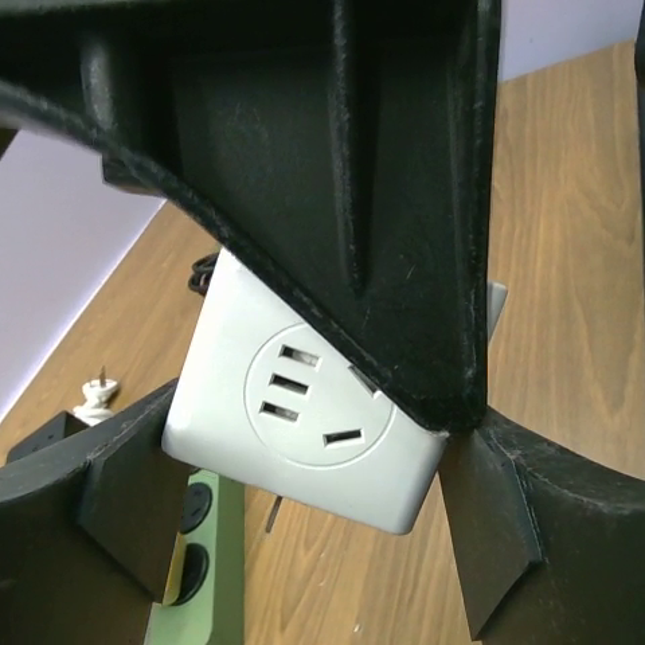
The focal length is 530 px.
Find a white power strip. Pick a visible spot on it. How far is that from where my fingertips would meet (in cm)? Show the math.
Where the fingertips would meet: at (316, 387), depth ≈ 14.9 cm
White power strip: at (272, 413), depth ≈ 11.1 cm
Ahead = object depth − fingertip depth = 11.1 − 14.9 = -3.8 cm
Right of the fingertips ≈ -0.8 cm
Down from the fingertips ≈ 0.1 cm
Distance = √(ahead² + right² + down²) = √((-3.8)² + (-0.8)² + 0.1²) = 3.9 cm
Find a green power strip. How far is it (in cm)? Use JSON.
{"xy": [208, 618], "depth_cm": 29.0}
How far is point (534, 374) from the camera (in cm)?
32.5
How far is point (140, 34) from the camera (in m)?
0.09
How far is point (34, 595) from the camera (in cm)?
6.6
